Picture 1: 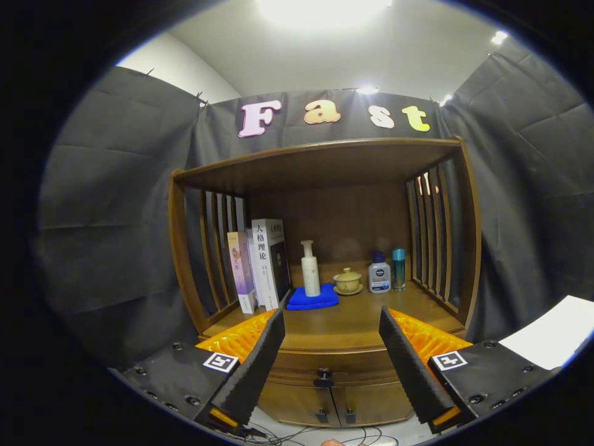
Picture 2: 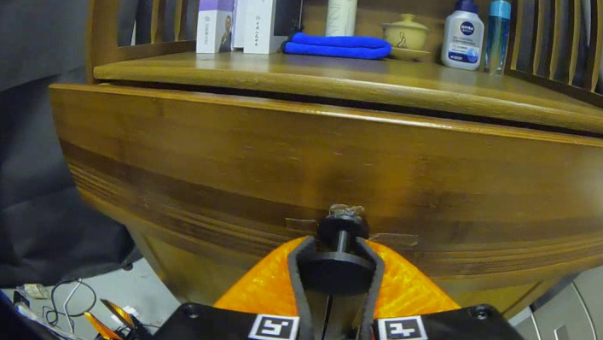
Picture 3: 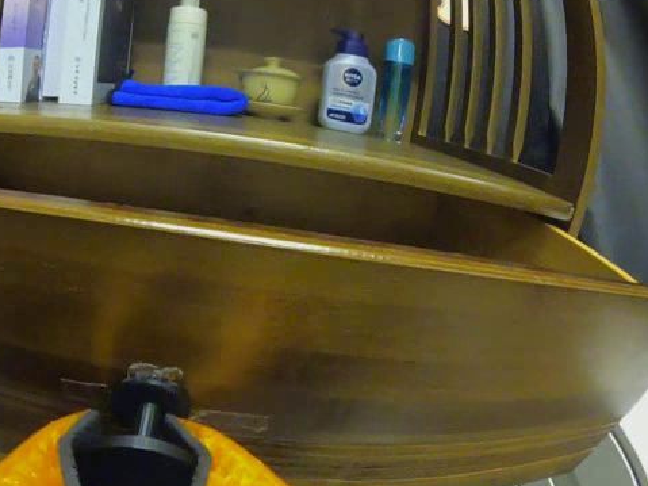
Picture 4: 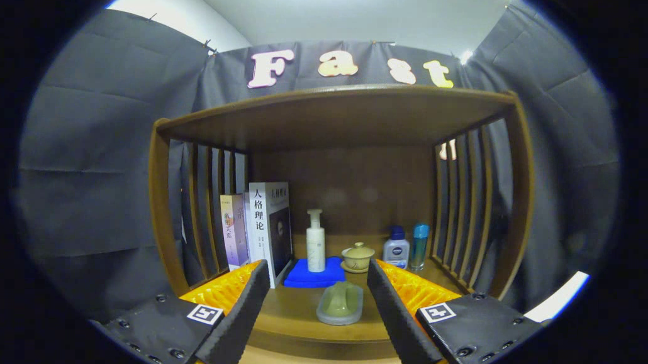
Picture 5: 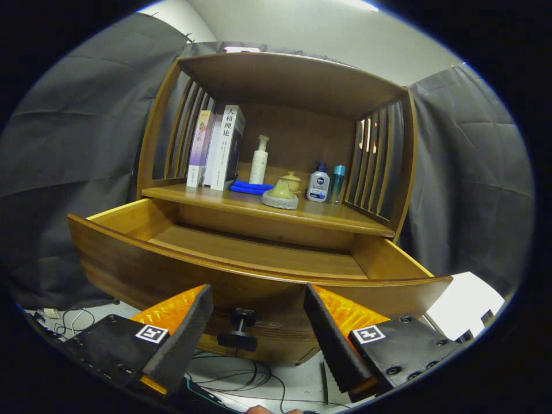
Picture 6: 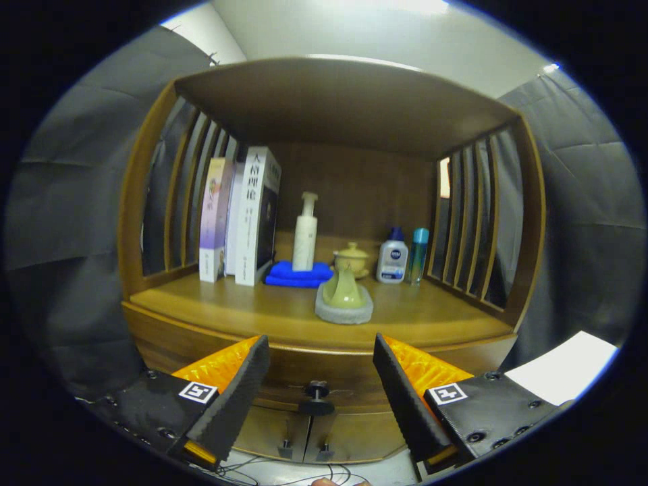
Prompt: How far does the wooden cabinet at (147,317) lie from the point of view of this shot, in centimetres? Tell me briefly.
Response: Somewhere near 18.5 cm.

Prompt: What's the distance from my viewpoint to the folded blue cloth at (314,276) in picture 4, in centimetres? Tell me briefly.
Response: Around 41.1 cm.

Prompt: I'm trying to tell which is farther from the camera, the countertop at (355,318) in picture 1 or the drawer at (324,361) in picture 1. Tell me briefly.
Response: It would be the countertop.

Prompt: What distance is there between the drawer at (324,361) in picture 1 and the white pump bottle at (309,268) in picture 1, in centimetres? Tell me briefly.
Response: It comes to 29.2 cm.

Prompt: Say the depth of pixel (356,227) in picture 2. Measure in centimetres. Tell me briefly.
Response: Close to 15.2 cm.

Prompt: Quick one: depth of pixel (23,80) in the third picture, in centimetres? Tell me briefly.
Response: Around 31.7 cm.

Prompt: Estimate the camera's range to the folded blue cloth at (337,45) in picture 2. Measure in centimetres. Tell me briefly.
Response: Maybe 31.4 cm.

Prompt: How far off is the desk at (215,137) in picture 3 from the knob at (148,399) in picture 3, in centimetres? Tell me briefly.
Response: My estimate is 16.8 cm.

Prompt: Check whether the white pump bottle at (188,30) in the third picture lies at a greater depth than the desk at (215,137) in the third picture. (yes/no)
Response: Yes.

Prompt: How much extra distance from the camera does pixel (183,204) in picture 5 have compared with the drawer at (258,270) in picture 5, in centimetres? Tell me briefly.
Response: About 29.9 cm.

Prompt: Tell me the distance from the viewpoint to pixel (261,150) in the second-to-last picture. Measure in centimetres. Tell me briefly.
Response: Somewhere near 54.8 cm.

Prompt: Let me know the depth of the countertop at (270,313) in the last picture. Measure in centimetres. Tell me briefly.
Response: It's about 25.2 cm away.

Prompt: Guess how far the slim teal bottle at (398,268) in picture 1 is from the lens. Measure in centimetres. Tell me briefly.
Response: I'd estimate 49.8 cm.

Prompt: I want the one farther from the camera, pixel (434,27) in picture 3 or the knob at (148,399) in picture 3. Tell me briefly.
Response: Pixel (434,27) in picture 3.

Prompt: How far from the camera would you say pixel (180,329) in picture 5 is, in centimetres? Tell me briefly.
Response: Depth: 6.8 cm.

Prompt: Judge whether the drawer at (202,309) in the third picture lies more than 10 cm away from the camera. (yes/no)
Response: Yes.

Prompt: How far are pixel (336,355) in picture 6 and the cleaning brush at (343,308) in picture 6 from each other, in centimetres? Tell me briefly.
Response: About 7.1 cm apart.

